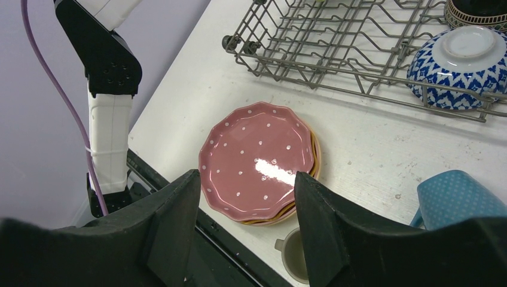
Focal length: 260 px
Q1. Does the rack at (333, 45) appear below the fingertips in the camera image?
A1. No.

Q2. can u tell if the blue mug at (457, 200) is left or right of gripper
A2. Looks like right.

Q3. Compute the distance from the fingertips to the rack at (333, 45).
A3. Estimated at 42.0 centimeters.

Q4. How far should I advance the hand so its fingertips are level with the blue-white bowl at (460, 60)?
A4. About 18.3 centimeters, forward only.

